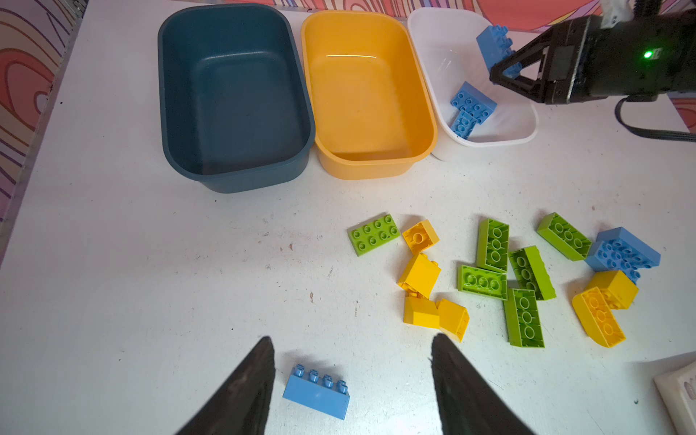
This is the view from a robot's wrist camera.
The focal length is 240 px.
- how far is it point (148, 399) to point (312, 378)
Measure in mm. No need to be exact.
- 165 mm
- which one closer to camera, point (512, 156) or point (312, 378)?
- point (312, 378)
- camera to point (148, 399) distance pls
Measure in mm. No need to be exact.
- 243 mm
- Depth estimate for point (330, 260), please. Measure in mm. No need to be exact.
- 312 mm
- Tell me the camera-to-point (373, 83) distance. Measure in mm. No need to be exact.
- 409 mm
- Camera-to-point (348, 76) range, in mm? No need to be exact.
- 405 mm
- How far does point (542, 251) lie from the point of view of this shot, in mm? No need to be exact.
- 360 mm
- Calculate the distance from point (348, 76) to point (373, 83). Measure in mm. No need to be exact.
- 43 mm
